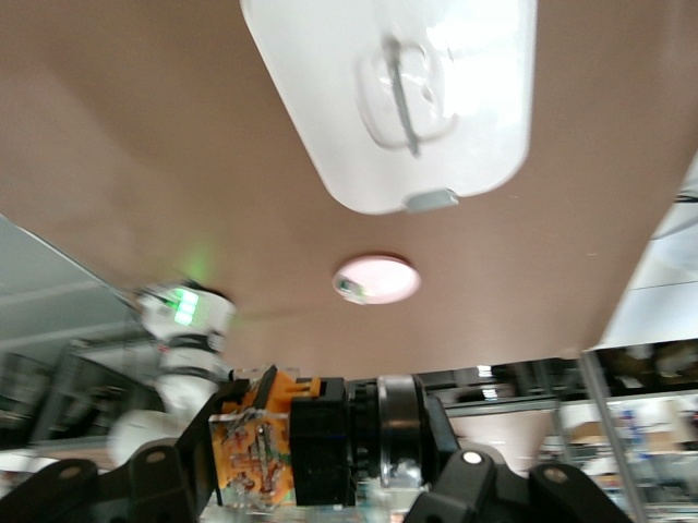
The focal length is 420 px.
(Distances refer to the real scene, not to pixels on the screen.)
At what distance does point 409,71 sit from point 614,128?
415 mm

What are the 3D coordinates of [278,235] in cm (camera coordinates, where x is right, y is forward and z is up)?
(-14.5, 83.3, 6.0)

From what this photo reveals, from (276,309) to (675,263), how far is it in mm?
939

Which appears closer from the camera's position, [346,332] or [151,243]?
[151,243]

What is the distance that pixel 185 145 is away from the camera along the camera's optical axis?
645 millimetres

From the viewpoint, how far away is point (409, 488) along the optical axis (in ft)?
0.410

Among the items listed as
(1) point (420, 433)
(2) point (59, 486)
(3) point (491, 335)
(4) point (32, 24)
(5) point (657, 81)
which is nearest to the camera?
(2) point (59, 486)

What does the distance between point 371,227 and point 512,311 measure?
52.5cm

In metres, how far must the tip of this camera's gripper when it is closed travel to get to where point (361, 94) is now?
0.340

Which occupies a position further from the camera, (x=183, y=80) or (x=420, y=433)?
(x=183, y=80)

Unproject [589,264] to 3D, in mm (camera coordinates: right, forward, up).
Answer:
(530, 939, 4)

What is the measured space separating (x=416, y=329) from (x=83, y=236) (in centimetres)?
83.6

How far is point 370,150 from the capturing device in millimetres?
472

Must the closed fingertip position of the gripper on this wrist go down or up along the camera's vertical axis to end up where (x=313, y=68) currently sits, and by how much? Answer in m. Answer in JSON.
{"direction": "up", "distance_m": 0.246}

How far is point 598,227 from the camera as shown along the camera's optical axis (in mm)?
829

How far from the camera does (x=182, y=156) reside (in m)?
0.661

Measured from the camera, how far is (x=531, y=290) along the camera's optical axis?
1.031m

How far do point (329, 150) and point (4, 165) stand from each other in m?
0.563

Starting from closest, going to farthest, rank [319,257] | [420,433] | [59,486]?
[59,486] → [420,433] → [319,257]

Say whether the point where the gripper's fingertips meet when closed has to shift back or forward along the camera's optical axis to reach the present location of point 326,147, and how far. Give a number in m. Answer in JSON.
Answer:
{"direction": "forward", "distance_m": 0.305}

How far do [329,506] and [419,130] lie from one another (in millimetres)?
399

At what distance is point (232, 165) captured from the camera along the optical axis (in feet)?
2.225

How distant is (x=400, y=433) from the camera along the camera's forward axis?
12.1 cm

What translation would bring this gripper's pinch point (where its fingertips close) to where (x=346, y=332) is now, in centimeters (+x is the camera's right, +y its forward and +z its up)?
(-0.7, 103.9, -12.7)

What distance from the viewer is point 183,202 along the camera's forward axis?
747 mm

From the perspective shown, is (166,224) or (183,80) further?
(166,224)

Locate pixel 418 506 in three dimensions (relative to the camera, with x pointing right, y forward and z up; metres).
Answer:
(0.014, 0.086, -0.049)
